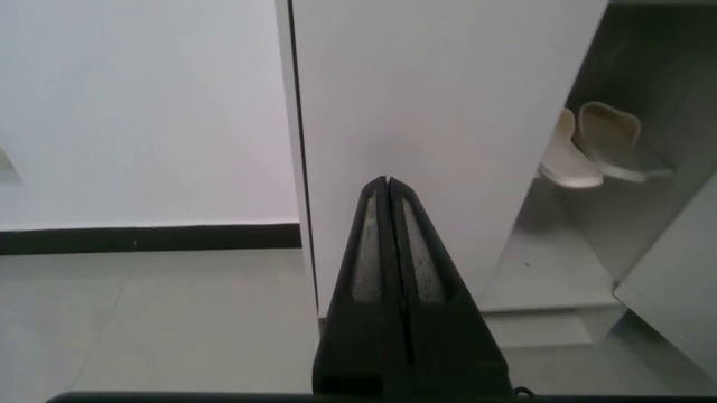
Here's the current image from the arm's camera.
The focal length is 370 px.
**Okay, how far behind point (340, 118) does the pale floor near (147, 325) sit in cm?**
32.5 centimeters

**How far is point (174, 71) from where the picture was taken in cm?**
50.2 centimeters

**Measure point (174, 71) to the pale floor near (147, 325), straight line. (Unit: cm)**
41.3 centimeters

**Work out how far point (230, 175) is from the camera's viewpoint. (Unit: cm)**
62.2 centimeters

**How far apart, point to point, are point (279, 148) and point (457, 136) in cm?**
35.4 centimeters

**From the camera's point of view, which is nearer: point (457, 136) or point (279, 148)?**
Point (457, 136)

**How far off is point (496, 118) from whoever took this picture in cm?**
29.9 centimeters

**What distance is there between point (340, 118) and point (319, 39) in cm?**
6.0 centimeters

